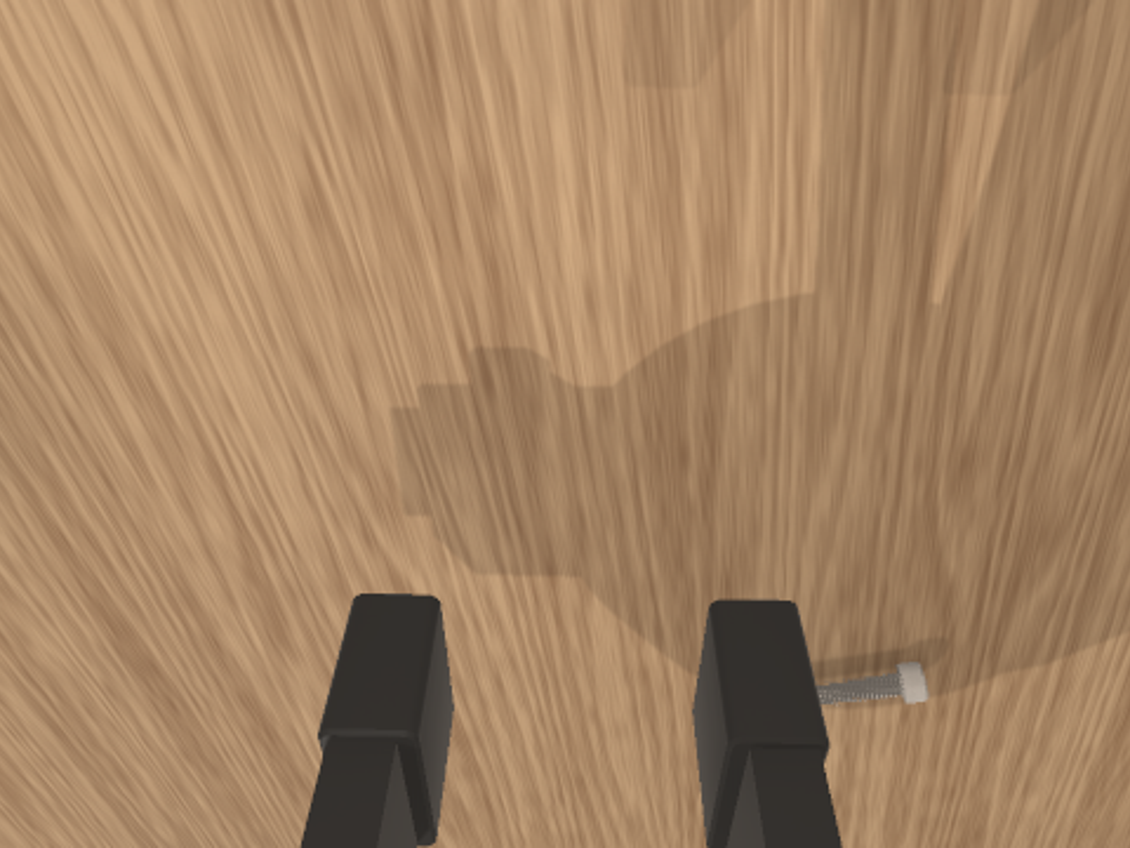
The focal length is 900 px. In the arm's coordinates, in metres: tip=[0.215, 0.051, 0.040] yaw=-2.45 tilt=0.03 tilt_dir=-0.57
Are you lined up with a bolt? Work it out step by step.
Bolt: pixel (879, 686)
Going straight down, the gripper lands at: (580, 390)
Error right in the image ≈ 0.073 m
Error up in the image ≈ -0.080 m
Image right, in the arm's axes = (cos(yaw), sin(yaw)) = (cos(-2.45), sin(-2.45)) = (-0.770, -0.638)
Image up, in the arm's axes = (-sin(yaw), cos(yaw)) = (0.638, -0.770)
Move = error right × image right + error up × image up = 0.073 × (-0.770, -0.638) + (-0.080) × (0.638, -0.770) = (-0.107, 0.015) m
Target = tip + move = (0.215, 0.051) + (-0.107, 0.015) = (0.108, 0.066) m
Distance to move = √((-0.107)² + 0.015²) = 0.108 m
Lined up (within 0.02 m)? 0.108 ≥ 0.02, so no
